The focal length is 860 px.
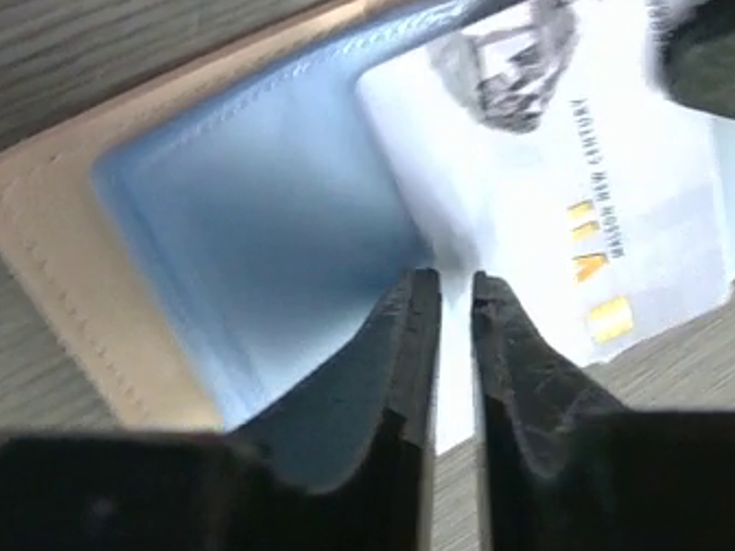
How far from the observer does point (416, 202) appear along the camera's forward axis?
0.141 meters

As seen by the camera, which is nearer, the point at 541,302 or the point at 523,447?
the point at 523,447

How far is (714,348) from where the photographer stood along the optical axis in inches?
8.80

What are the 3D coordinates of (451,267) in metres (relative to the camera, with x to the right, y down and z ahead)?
(0.015, -0.001, 0.149)

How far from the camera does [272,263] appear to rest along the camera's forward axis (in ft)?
0.454

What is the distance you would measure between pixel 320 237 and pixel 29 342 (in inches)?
1.76

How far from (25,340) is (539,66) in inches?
3.44

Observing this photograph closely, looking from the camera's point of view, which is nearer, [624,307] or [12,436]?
[12,436]

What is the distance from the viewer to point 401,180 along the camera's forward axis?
138 mm

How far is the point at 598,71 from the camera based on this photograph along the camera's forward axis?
13.6 cm

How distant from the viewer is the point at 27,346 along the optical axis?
0.437ft

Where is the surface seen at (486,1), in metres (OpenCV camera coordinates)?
(0.018, -0.042, 0.128)

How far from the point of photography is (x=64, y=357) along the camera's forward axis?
137 millimetres

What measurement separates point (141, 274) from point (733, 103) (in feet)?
0.317

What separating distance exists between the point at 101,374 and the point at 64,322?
1.2cm

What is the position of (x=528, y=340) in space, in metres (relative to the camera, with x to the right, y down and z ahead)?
(0.020, 0.008, 0.105)

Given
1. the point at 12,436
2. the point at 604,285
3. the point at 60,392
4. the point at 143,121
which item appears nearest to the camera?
the point at 12,436

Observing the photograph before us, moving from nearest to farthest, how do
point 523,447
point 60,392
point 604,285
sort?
point 523,447 → point 60,392 → point 604,285

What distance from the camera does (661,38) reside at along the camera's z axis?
135 mm

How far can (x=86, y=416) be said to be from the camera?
0.477 ft

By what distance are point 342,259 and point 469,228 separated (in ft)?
0.072

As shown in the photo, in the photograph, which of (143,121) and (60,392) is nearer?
(143,121)

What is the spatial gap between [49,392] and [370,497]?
0.292ft
